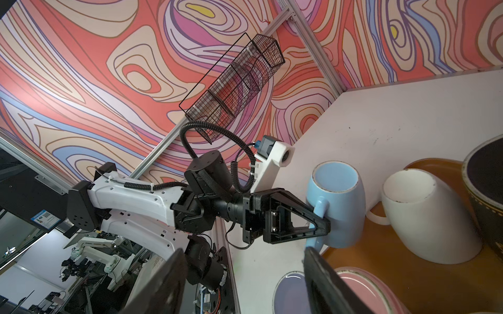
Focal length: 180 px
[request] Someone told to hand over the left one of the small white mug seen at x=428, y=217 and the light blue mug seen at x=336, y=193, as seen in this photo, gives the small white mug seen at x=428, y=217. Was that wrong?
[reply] Yes
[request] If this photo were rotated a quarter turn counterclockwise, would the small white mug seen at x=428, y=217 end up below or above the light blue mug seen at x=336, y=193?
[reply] Above
